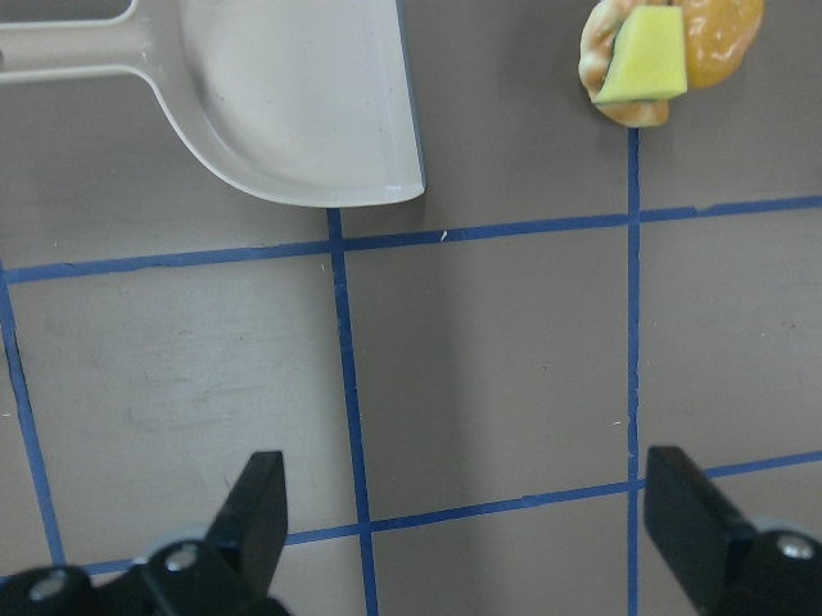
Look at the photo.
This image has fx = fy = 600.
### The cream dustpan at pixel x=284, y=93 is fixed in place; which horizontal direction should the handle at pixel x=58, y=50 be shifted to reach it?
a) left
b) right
b

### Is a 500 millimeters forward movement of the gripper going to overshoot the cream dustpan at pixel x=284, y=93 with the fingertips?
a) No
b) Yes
b

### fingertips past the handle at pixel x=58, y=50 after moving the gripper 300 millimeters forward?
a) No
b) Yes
b

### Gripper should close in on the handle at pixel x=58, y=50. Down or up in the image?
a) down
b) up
b

